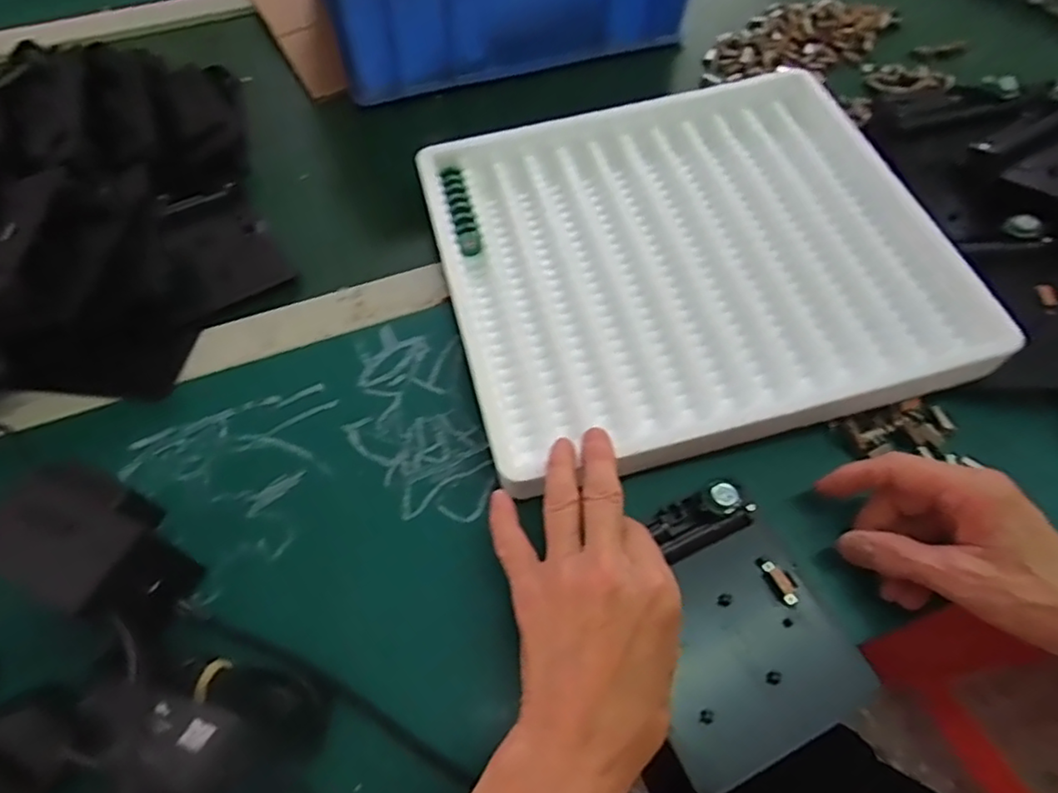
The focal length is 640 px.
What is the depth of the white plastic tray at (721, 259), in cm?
44.5
